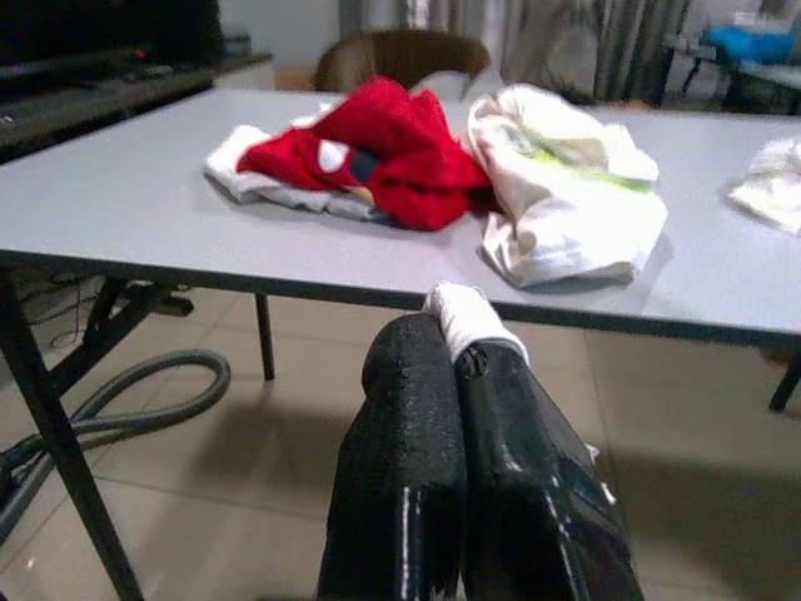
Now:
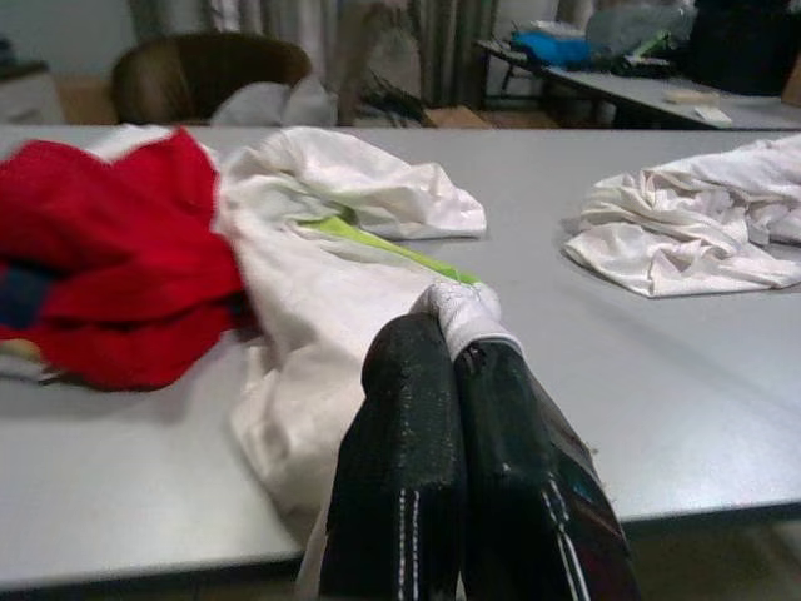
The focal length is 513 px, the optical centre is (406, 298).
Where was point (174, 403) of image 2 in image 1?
[444, 239]
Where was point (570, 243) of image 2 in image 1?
[732, 194]
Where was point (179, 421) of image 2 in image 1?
[449, 247]
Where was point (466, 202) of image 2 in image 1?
[643, 157]
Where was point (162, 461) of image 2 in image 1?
[443, 261]
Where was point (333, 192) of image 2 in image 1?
[542, 135]
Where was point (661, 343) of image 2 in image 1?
out of view
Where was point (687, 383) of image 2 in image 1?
out of view
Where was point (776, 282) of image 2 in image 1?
out of view
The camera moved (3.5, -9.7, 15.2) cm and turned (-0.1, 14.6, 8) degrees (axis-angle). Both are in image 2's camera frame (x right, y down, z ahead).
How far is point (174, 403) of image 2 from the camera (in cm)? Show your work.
Same point in image 1: (444, 239)
Lens distortion: small
Without the rotation = (444, 239) rotated by (0.1, -14.6, -8) degrees = (304, 242)
Disparity in y = 242 - 403 = -161 px
Pixels from centre = 242 - 298 = -56 px
Depth = (focal length · move down - pixels from centre · move ahead) / disparity = (513 · (-9.7) - (-56) · 15.2) / (-161) = (-4976.1 - (-851.2)) / (-161) = -4124.9 / (-161) = 25.6 cm
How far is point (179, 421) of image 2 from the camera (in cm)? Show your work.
Same point in image 1: (449, 247)
Lens distortion: small
Without the rotation = (449, 247) rotated by (0.1, -14.6, -8) degrees = (310, 249)
Disparity in y = 249 - 421 = -172 px
Pixels from centre = 249 - 298 = -49 px
Depth = (focal length · move down - pixels from centre · move ahead) / disparity = (513 · (-9.7) - (-49) · 15.2) / (-172) = (-4976.1 - (-744.8)) / (-172) = -4231.3 / (-172) = 24.6 cm
